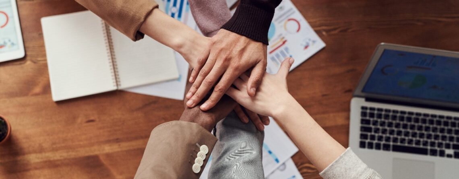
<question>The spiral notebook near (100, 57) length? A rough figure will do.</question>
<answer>31 centimetres.</answer>
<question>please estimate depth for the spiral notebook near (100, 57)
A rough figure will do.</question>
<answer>138 centimetres.</answer>
